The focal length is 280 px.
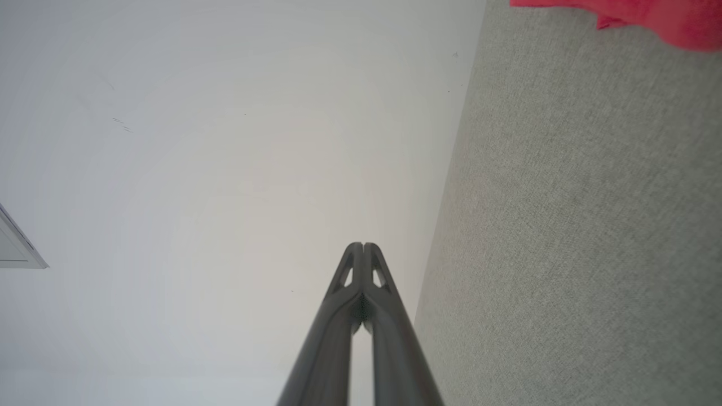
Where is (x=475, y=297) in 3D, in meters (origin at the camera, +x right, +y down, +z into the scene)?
(0.114, 0.094, 0.276)

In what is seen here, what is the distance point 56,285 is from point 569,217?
3.069 feet

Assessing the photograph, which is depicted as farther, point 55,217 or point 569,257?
point 55,217

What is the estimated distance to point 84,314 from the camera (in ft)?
2.09

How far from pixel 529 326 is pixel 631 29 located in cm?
18.1

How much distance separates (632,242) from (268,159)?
0.52 metres

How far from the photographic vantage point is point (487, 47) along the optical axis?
0.898 feet

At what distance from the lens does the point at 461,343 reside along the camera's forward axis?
0.31m

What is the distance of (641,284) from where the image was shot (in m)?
0.12

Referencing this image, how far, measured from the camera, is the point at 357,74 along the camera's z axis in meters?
0.49

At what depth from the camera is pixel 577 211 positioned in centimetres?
15.5

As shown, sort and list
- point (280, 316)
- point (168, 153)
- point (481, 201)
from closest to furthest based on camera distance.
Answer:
point (481, 201)
point (168, 153)
point (280, 316)

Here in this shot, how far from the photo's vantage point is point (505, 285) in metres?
0.22

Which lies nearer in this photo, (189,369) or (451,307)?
(451,307)

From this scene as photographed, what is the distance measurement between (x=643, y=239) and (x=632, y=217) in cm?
1.1

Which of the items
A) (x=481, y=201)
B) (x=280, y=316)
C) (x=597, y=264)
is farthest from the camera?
(x=280, y=316)

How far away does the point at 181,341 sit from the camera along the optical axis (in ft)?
2.32

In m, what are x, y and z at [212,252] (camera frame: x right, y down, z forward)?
(-0.326, 0.111, 0.617)

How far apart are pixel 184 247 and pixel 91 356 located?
17.65 inches

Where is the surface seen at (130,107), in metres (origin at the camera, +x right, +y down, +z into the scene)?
(-0.407, -0.167, 0.484)

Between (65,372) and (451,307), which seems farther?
(65,372)

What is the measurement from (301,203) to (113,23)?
420 mm

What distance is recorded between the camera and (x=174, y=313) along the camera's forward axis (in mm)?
667
